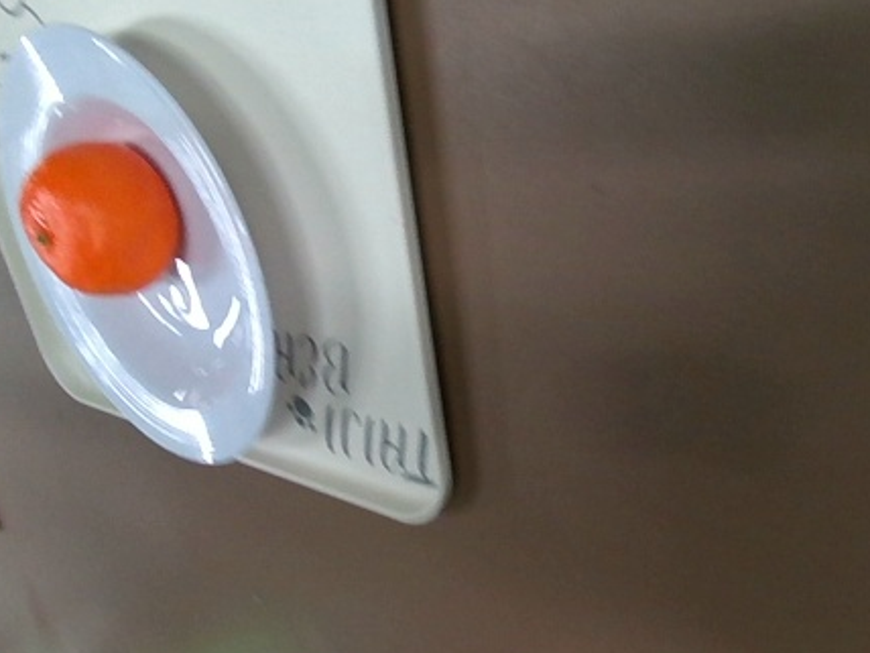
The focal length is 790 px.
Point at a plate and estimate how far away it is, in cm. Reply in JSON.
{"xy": [175, 352], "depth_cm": 47.2}
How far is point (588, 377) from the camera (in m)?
0.30
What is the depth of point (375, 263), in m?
0.34
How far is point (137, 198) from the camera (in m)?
0.37
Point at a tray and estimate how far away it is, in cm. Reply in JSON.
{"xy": [257, 27], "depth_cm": 32.3}
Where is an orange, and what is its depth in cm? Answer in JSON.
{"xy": [100, 210], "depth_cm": 36.3}
